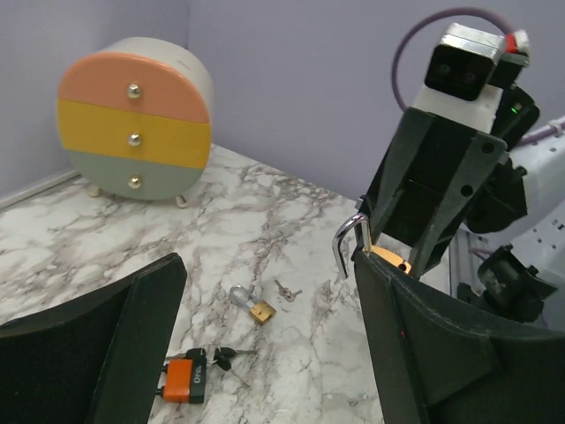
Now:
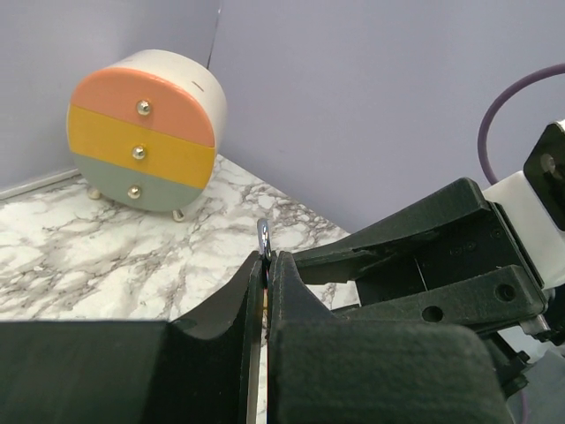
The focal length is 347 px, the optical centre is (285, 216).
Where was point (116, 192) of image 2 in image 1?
[116, 185]
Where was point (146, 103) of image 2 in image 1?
[135, 86]
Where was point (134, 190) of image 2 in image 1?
[134, 179]
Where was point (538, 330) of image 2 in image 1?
moved
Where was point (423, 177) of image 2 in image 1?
hidden
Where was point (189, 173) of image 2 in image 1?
[187, 154]
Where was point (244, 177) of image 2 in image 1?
[239, 161]
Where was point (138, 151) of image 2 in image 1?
[133, 137]
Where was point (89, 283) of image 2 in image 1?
[105, 274]
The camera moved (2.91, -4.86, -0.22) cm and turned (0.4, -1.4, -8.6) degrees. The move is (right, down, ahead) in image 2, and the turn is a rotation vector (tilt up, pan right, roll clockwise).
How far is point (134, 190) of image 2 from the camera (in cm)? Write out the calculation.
In image 1: (134, 179)
Lens distortion: small
Corrected for the turn = (134, 179) rotated by (-0.4, 1.4, 8.6) degrees = (151, 161)
Shift in y = 161 - 190 = -29 px
Pixels from centre = 161 - 216 = -55 px
Depth = (focal length * move down - pixels from centre * move ahead) / shift = (347 * (-4.86) - (-55) * (-0.22)) / (-29) = (-1686.42 - 12.1) / (-29) = -1698.52 / (-29) = 58.6 cm
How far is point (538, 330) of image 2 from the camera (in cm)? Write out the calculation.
In image 1: it moved, so can't triangulate
Depth ~ 15.5 cm
